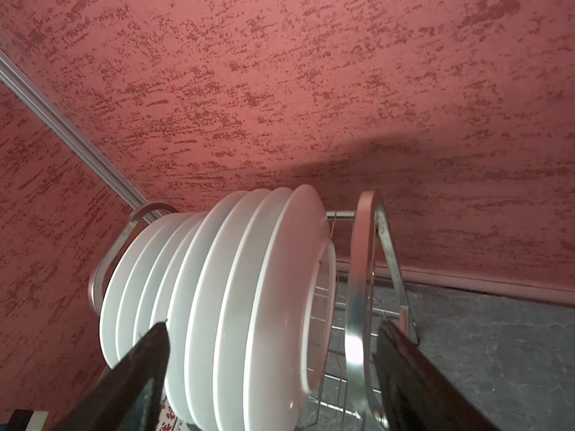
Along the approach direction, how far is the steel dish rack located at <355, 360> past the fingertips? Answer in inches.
About 2.1 in.
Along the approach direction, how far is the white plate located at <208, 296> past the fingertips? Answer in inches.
About 3.2 in.
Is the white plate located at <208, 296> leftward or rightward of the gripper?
Left.
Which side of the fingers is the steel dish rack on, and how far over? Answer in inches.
Right: 2.3 in.
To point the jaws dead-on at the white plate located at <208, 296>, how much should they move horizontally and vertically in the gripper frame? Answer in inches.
Left: 1.7 in and down: 2.6 in.
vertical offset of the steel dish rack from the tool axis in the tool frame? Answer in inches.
Down: 3.6 in.
